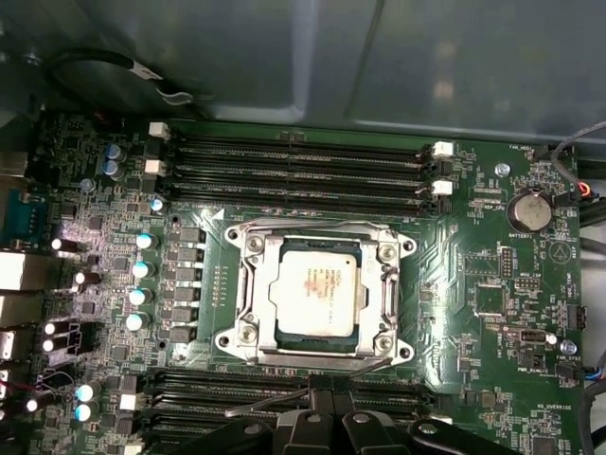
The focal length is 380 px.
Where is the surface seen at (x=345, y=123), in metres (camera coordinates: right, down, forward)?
(0.023, -0.060, 0.205)

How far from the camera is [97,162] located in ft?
0.674

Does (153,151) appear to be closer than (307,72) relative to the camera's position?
No

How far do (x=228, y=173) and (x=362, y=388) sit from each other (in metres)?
0.131

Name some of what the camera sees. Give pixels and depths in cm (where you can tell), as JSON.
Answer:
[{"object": "thin wire locking lever", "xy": [283, 395]}, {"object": "thin silver cpu cover", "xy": [248, 285], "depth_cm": 19.4}, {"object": "dull silver square cpu", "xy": [316, 293], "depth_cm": 19.1}]

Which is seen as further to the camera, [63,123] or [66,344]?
[63,123]

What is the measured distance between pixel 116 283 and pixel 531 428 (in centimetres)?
22.9

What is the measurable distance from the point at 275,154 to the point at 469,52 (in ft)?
0.346

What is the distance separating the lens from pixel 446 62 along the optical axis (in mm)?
145

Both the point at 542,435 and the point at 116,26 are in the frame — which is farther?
the point at 542,435

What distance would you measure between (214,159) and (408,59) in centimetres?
11.1

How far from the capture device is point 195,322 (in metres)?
0.195

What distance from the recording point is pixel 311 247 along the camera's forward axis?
0.198 m

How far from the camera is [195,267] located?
19.3 centimetres

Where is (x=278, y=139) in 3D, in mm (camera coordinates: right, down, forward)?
(-13, -51, 205)

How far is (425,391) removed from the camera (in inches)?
7.31

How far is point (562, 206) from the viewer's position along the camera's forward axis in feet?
0.674

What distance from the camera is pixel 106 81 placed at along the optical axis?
173 millimetres
